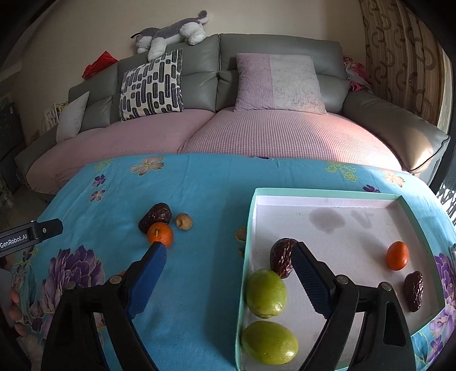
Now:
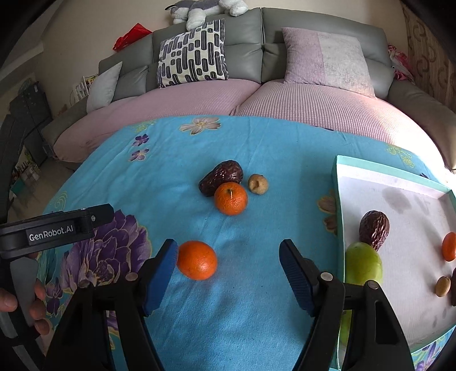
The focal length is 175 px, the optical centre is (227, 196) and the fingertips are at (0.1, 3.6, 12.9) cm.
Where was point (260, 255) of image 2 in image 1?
[181, 280]
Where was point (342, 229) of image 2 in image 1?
[244, 259]
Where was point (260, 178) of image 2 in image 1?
[184, 217]
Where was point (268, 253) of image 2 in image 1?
[187, 279]
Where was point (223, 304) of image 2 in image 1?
[154, 317]
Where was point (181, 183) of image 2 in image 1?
[127, 222]
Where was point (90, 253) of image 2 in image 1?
[62, 280]
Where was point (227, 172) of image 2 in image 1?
[157, 214]
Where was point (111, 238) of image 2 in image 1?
[77, 268]
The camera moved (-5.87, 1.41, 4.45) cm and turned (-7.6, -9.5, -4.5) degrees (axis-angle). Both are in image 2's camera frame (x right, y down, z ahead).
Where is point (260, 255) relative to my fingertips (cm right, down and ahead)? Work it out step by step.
In image 1: (181, 280)
Lens distortion: too large to triangulate
Estimated depth ≈ 15.3 cm
Right of the camera ≈ 3.0 cm
Down from the camera ≈ 5.5 cm
From the fingertips = (right, down, depth) - fingertips = (3.0, 5.5, 15.3) - (0.1, 3.6, 12.9) = (2.9, 1.9, 2.4) cm
Between the fingers? no
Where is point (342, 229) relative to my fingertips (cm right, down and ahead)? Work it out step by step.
In image 1: (244, 259)
Lens distortion: too large to triangulate
Estimated depth ≈ 12.6 cm
Right of the camera ≈ 10.1 cm
Down from the camera ≈ 2.9 cm
From the fingertips = (right, down, depth) - fingertips = (10.1, 2.9, 12.6) - (0.1, 3.6, 12.9) = (10.0, -0.7, -0.3) cm
Between the fingers? no
